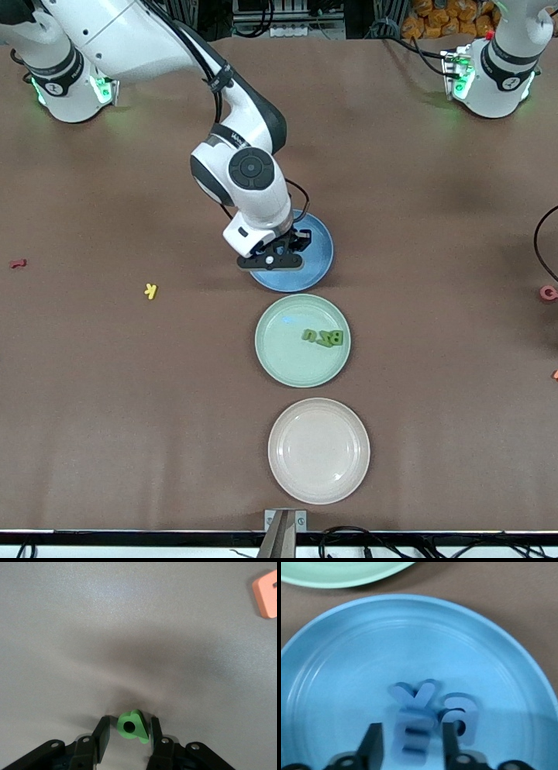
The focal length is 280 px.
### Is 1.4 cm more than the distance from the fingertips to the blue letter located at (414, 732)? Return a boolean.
false

